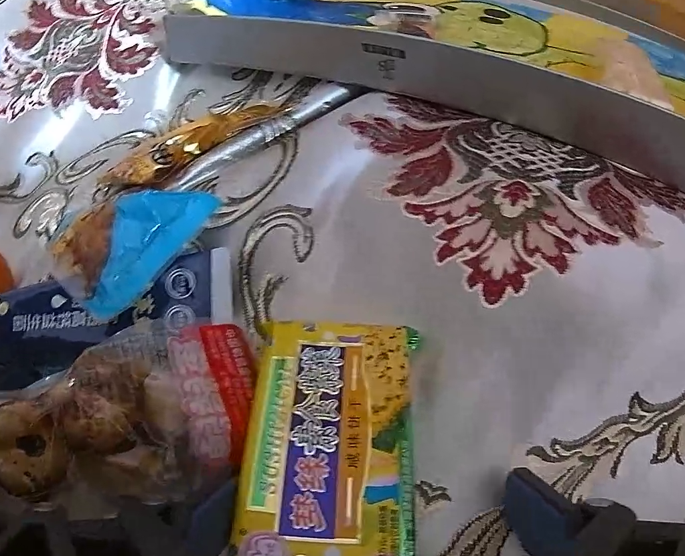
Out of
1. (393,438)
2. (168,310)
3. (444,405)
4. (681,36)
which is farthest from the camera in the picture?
(681,36)

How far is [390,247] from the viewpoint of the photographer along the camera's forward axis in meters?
0.204

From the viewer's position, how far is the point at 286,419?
0.485 feet

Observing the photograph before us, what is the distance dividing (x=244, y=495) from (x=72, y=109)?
1.009 ft

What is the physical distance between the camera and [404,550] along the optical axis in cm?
11.9

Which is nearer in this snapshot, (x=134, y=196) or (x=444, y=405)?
(x=444, y=405)

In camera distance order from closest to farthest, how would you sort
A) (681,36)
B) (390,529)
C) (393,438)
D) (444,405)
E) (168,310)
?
(390,529) → (393,438) → (444,405) → (168,310) → (681,36)

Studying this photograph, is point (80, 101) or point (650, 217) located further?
point (80, 101)

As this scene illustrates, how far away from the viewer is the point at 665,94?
8.07 inches

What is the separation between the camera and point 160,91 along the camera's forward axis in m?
0.330

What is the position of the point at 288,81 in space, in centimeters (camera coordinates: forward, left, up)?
(30.2, 3.5, 12.6)

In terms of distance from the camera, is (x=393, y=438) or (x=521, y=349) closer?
(x=393, y=438)

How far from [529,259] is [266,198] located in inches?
4.48

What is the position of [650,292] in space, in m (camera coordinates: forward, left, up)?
(0.162, -0.114, -0.001)

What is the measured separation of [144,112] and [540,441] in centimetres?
32.1

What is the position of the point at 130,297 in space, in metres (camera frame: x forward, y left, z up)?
(0.178, 0.080, -0.005)

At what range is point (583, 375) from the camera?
160mm

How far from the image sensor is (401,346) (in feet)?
0.575

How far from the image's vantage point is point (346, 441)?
0.471 feet

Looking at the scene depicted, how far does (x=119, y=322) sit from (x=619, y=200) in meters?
0.209

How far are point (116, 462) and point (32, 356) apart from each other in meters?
0.085

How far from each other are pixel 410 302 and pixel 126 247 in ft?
0.374

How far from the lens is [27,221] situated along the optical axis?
10.14 inches
